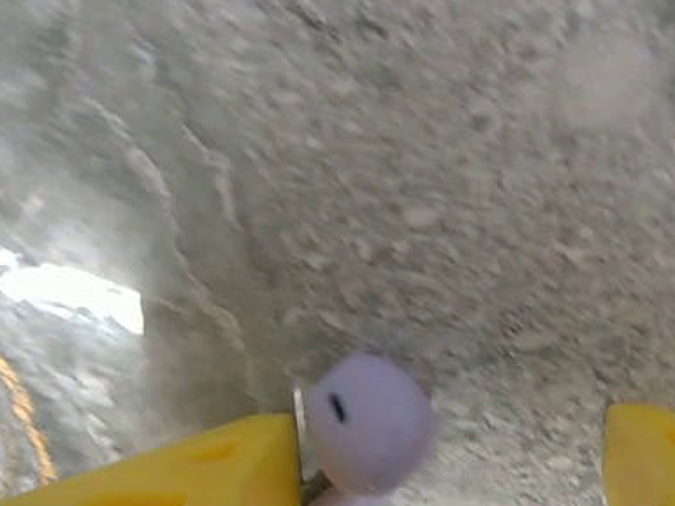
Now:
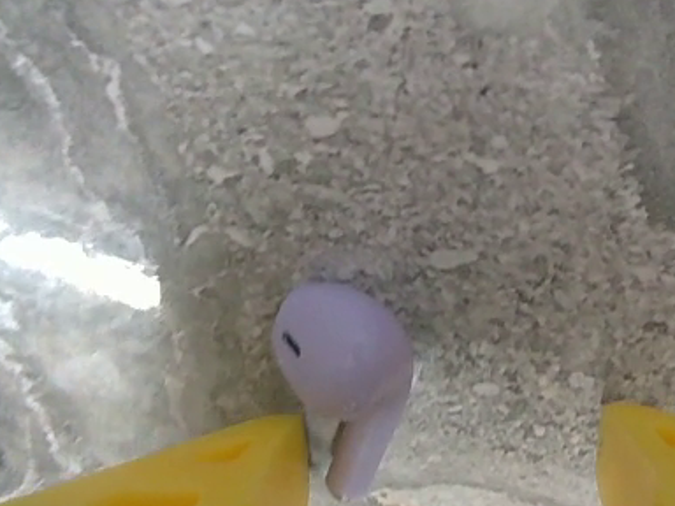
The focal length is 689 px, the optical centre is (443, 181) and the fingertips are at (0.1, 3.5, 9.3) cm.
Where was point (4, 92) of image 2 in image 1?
[118, 183]
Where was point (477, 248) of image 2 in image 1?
[558, 330]
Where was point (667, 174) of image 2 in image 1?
out of view
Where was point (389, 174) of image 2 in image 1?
[479, 261]
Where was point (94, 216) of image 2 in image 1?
[193, 299]
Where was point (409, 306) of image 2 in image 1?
[490, 384]
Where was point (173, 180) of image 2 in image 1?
[273, 265]
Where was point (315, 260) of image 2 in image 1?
[404, 341]
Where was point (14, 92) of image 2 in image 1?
[128, 183]
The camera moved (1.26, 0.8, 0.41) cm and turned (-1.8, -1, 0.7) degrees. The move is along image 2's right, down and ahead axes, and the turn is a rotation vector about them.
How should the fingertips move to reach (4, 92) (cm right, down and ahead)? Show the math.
Same point in image 1: (118, 183)
Lens distortion: small
Without the rotation = (118, 183) rotated by (1.8, 1, -0.7) degrees = (132, 165)
Disparity in x = 132 − 4 = 128 px
Pixels from centre = 132 − 443 = -311 px
Depth = (focal length × move right − pixels from centre × move ahead) ÷ disparity = (689 × 1.26 − (-311) × 0.41) ÷ 128 = (868.14 − (-127.51)) ÷ 128 = 995.65 ÷ 128 = 7.8 cm
Right of the camera = (x − centre x) × depth ÷ focal length = (4 − 443) × 7.8 ÷ 689 = -5.0 cm
Down from the camera = (y − centre y) × depth ÷ focal length = (92 − 181) × 7.8 ÷ 689 = -1.0 cm
Offset = (right, down, depth) − fingertips = (-5.0, -1.0, 7.8) − (0.1, 3.5, 9.3) = (-5.1, -4.5, -1.5) cm
Would closing now pinch that exact spot? no
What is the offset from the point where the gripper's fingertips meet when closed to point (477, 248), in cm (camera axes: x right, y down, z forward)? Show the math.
Same point in image 1: (558, 330)
Lens distortion: small
Without the rotation = (558, 330) rotated by (1.8, 1, -0.7) degrees = (571, 306)
Disparity in x = 571 − 477 = 94 px
Pixels from centre = 571 − 443 = 128 px
Depth = (focal length × move right − pixels from centre × move ahead) ÷ disparity = (689 × 1.26 − 128 × 0.41) ÷ 94 = (868.14 − 52.48) ÷ 94 = 815.66 ÷ 94 = 8.7 cm
Right of the camera = (x − centre x) × depth ÷ focal length = (477 − 443) × 8.7 ÷ 689 = 0.4 cm
Down from the camera = (y − centre y) × depth ÷ focal length = (248 − 181) × 8.7 ÷ 689 = 0.8 cm
Offset = (right, down, depth) − fingertips = (0.4, 0.8, 8.7) − (0.1, 3.5, 9.3) = (0.3, -2.7, -0.6) cm
Would closing now pinch that exact spot? no
